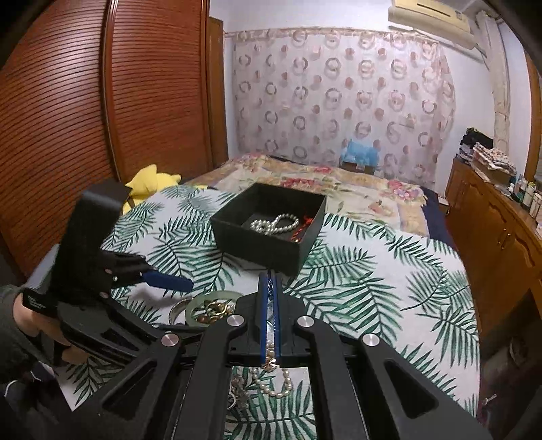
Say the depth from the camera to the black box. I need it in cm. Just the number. 25.1
